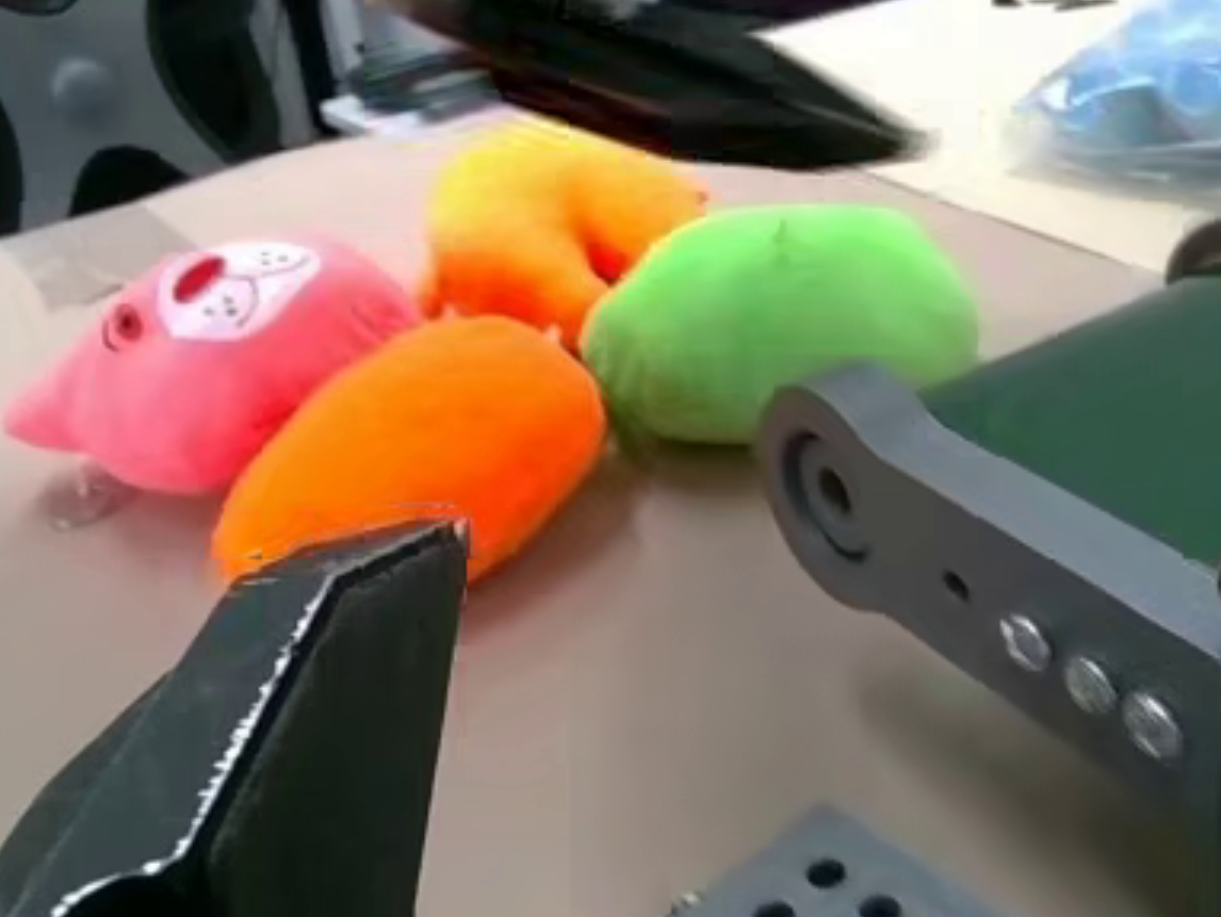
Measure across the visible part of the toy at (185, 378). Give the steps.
True span: about 8.6 cm
Endpoints: (92, 459), (339, 246)
Span in pixels = sqrt((339 - 92)^2 + (459 - 246)^2) = 326 px
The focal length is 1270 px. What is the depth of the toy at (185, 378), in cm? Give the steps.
Depth = focal length * true span / span in pixels = 1270 * 8.6 / 326 = 33.5 cm
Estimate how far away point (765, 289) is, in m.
0.32
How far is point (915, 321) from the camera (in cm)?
32.2
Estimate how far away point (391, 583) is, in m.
0.08
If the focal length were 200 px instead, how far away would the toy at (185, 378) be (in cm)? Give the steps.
Depth = focal length * true span / span in pixels = 200 * 8.6 / 326 = 5.3 cm
